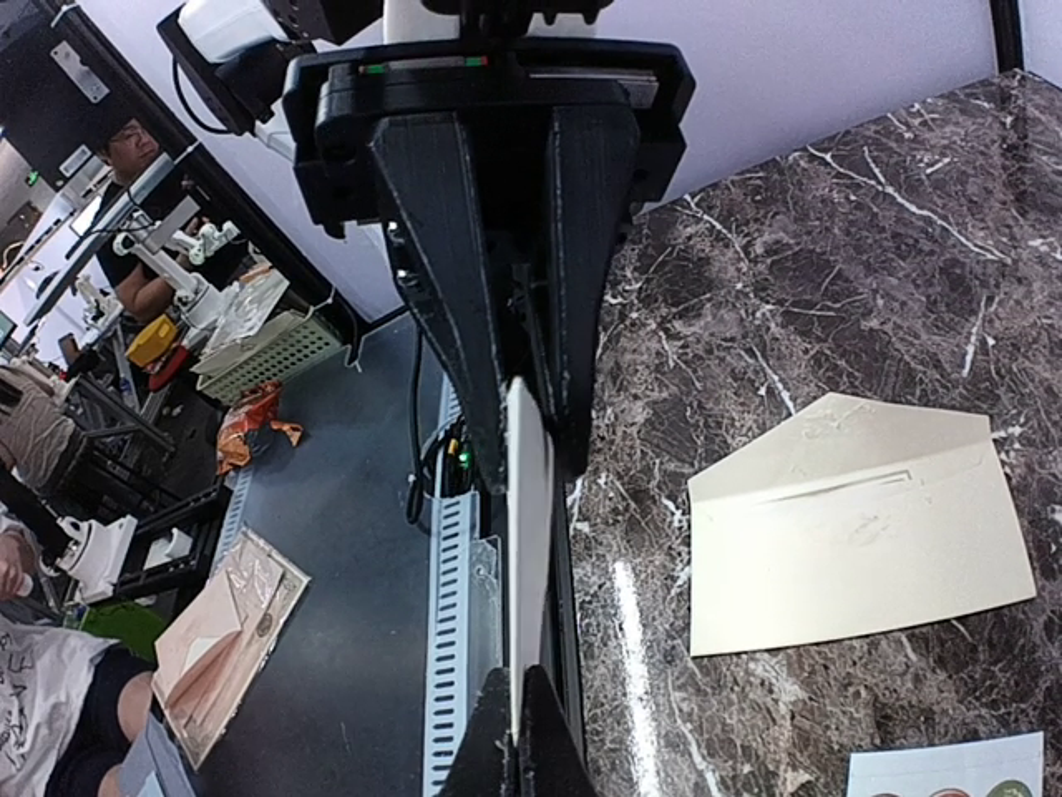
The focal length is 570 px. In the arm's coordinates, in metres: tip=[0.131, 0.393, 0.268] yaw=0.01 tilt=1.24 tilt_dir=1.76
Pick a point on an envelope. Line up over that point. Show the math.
Envelope: pixel (865, 518)
Going straight down, the gripper lands at: (733, 766)
Error right in the picture ≈ 0.112 m
Error up in the picture ≈ 0.128 m
Picture right, in the arm's axes = (cos(yaw), sin(yaw)) = (cos(0.01), sin(0.01)) = (1.000, 0.010)
Picture up, in the arm's axes = (-sin(yaw), cos(yaw)) = (-0.010, 1.000)
Move = error right × picture right + error up × picture up = 0.112 × (1.000, 0.010) + 0.128 × (-0.010, 1.000) = (0.111, 0.129) m
Target = tip + move = (0.131, 0.393) + (0.111, 0.129) = (0.242, 0.522) m
Distance to move = √(0.111² + 0.129²) = 0.170 m
Lined up already (within 0.02 m)? 0.170 ≥ 0.02, so no
